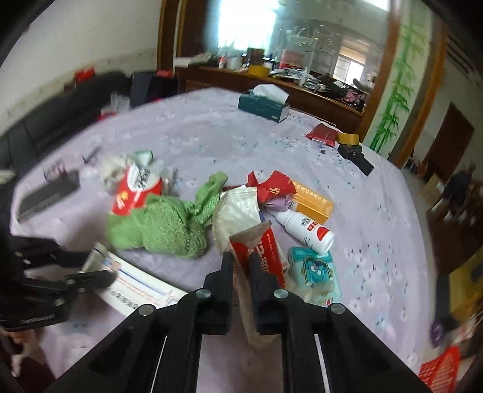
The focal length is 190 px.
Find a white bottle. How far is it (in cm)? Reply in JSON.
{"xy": [316, 236], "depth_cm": 19.2}
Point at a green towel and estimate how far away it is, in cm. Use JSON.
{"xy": [170, 224], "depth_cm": 15.1}
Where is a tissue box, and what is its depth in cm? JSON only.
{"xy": [262, 107], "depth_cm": 49.8}
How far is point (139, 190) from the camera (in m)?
0.191
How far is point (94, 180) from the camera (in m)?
0.256
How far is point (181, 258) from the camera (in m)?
0.195
